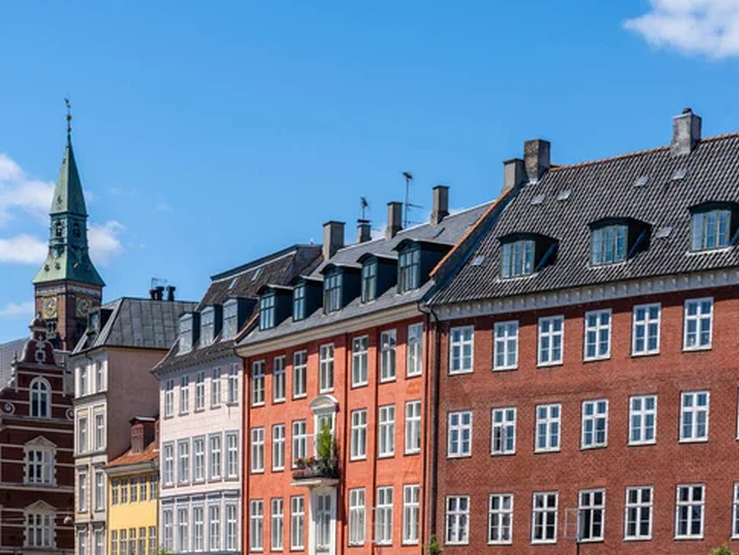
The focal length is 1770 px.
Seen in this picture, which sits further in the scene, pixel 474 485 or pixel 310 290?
pixel 310 290

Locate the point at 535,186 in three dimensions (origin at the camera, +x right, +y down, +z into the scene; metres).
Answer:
(5.87, -3.20, 62.71)

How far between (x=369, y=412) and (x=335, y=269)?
6197mm

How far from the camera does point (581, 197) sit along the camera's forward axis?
59.6 meters

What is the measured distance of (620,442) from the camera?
53914 mm

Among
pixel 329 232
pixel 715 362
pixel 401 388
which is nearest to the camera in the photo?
pixel 715 362

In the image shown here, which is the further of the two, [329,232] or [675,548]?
[329,232]

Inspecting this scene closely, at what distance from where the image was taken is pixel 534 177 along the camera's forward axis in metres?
63.2

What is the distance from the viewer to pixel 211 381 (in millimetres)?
76737

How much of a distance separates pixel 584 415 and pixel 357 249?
19.7 m

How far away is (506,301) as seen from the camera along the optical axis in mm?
57781

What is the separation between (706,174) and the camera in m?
55.6

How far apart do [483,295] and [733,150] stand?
9364mm

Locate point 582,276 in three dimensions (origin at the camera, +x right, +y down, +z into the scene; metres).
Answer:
(6.68, -0.02, 55.57)

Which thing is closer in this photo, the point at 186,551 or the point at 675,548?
the point at 675,548

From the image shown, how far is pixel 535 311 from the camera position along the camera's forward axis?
57.0 meters

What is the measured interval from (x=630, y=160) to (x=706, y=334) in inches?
370

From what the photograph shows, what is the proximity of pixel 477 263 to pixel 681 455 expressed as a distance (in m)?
11.7

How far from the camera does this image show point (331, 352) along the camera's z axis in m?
67.3

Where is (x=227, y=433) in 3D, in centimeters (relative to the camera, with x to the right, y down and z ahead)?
(-599, 660, 7494)

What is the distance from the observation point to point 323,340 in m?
67.8

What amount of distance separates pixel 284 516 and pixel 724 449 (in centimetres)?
2348

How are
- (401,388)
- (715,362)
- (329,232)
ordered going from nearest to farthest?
1. (715,362)
2. (401,388)
3. (329,232)
